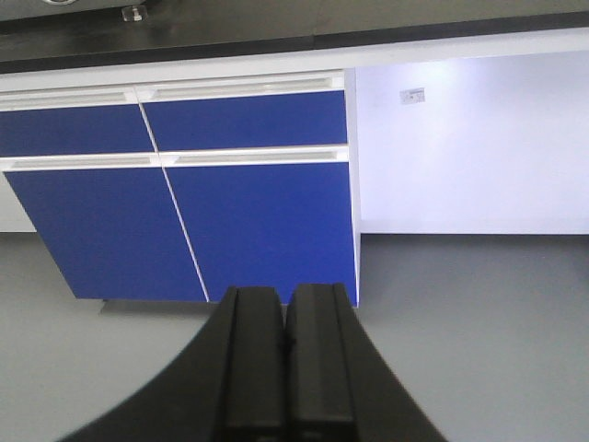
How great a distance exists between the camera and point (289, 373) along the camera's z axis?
0.085 m

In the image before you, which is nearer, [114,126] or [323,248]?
[114,126]

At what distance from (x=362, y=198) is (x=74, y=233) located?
0.776 m

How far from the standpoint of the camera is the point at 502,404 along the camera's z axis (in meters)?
0.970

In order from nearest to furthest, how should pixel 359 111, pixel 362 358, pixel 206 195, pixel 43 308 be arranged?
pixel 362 358 < pixel 206 195 < pixel 359 111 < pixel 43 308

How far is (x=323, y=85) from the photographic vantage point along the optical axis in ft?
2.580

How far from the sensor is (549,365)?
102.5cm

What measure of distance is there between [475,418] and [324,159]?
626 mm

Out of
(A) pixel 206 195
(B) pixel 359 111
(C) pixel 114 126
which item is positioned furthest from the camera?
(B) pixel 359 111

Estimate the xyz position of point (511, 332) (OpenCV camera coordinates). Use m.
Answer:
(0.547, 0.314, 1.105)

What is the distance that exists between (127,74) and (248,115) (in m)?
0.226

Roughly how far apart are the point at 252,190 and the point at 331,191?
0.542 ft

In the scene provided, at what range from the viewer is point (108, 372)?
116.7 cm

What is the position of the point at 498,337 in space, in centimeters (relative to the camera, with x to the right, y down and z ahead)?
(51.4, 32.4, 110.0)

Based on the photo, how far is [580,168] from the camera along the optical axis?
3.866 ft

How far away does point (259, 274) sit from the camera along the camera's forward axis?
110.6 centimetres

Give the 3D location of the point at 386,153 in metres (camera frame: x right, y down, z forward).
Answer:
(0.276, -0.133, 1.229)

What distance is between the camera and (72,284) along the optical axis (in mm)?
1236

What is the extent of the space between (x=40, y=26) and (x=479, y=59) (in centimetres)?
97.6

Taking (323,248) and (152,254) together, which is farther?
(152,254)

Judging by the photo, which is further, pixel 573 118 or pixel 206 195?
pixel 573 118

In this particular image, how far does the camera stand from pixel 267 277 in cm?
110.6

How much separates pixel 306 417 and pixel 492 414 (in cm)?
106.5
